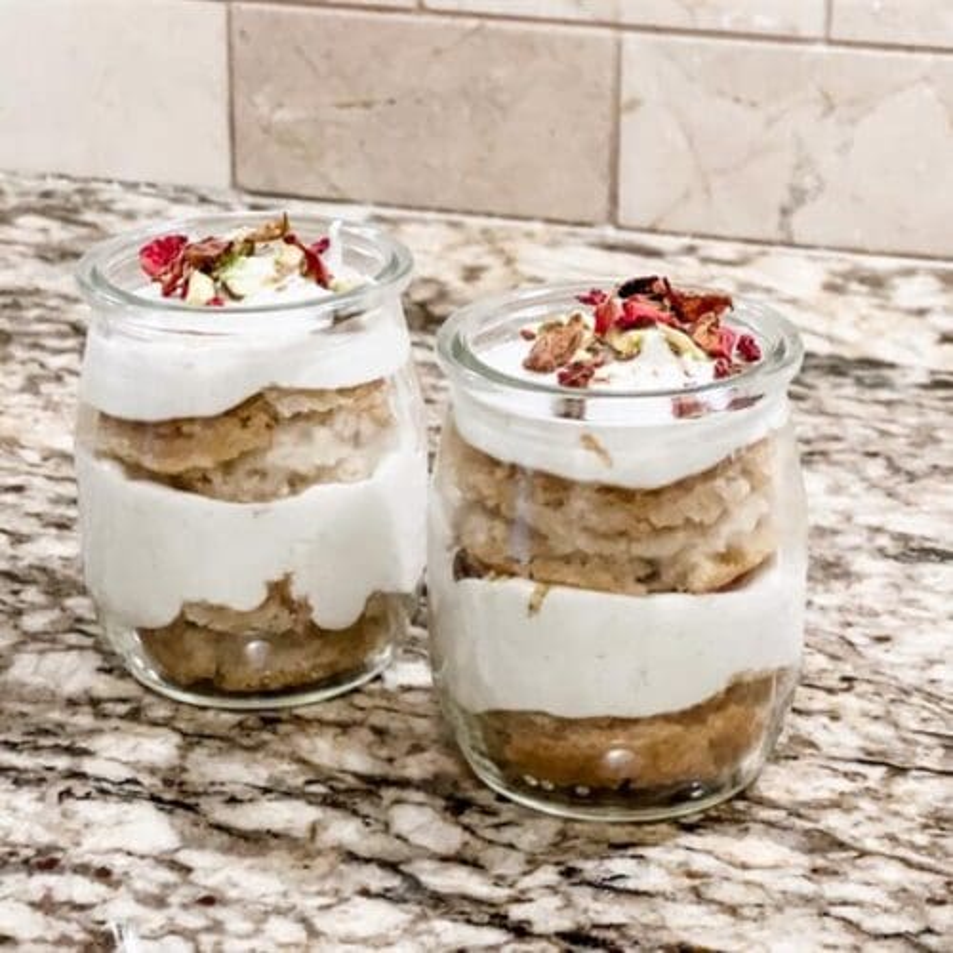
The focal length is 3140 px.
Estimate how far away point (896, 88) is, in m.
0.815
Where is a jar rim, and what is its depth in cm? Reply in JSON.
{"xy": [563, 302], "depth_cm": 59.8}
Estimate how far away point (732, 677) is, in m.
0.560
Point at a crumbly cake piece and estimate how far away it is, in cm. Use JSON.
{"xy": [614, 525], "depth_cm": 54.3}
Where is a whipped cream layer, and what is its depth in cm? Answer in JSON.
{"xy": [605, 641], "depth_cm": 54.9}
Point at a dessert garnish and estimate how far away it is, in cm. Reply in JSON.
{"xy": [639, 334], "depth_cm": 56.3}
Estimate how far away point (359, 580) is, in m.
0.604
